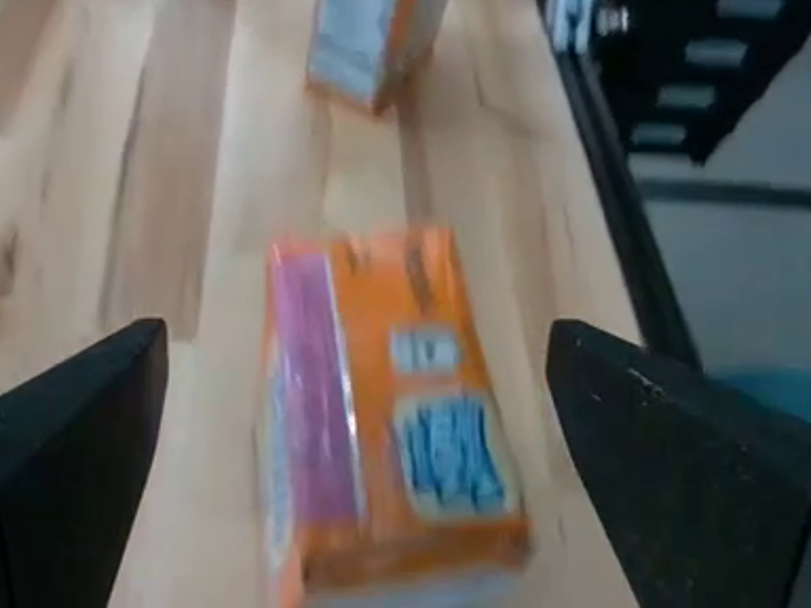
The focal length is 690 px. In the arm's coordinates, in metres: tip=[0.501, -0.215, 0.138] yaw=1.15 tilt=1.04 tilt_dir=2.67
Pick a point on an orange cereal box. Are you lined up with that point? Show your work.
Orange cereal box: at (387, 408)
Where the gripper would land if lowered straight down: (348, 417)
Gap right in the picture ≈ 0.008 m
Gap up in the picture ≈ 0.001 m
Picture right, in the arm's axes = (cos(yaw), sin(yaw)) = (cos(1.15), sin(1.15)) = (0.408, 0.913)
Picture up, in the arm's axes = (-sin(yaw), cos(yaw)) = (-0.913, 0.408)
Move = gap right · picture right + gap up · picture up = 0.008 · (0.408, 0.913) + 0.001 · (-0.913, 0.408) = (0.002, 0.008) m
Goal = tip + move = (0.501, -0.215) + (0.002, 0.008) = (0.503, -0.207) m
Distance to move = √(0.002² + 0.008²) = 0.008 m
Lined up (within 0.02 m)? 0.008 < 0.02, so yes
